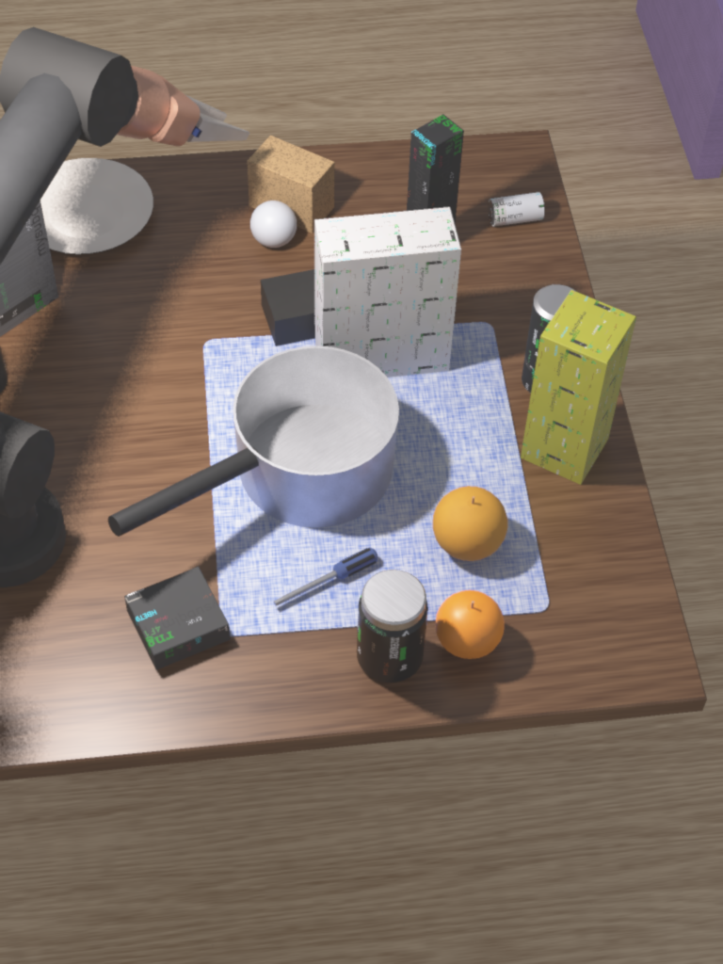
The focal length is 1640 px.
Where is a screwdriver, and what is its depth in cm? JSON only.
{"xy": [338, 571], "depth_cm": 165.6}
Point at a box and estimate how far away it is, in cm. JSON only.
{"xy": [435, 166], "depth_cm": 181.9}
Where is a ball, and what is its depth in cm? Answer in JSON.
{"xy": [273, 224], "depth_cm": 190.5}
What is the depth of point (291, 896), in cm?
215.1
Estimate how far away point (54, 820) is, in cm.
220.8
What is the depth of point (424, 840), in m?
2.202
